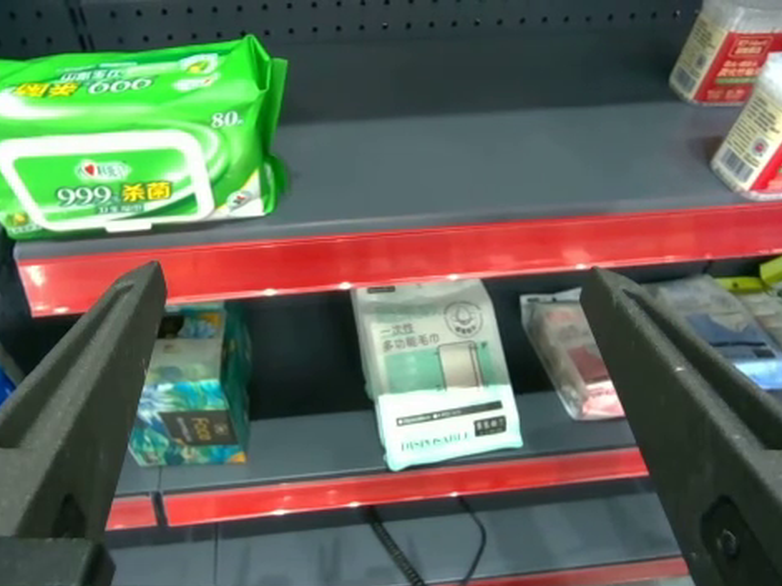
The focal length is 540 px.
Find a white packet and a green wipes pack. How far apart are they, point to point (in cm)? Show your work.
White packet: pixel (437, 374), depth ≈ 68.6 cm
Green wipes pack: pixel (105, 123), depth ≈ 30.1 cm
Offset in the image plane ≈ 32.0 cm
Depth offset = 68.6 - 30.1 = 38.5 cm
Distance = sqrt(offset in the image plane^2 + depth offset^2) = sqrt(32.0^2 + 38.5^2) = 50.1 cm
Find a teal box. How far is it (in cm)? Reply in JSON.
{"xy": [191, 390], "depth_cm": 56.5}
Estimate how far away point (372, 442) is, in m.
0.720
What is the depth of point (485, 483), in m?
0.701
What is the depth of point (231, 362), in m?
0.630
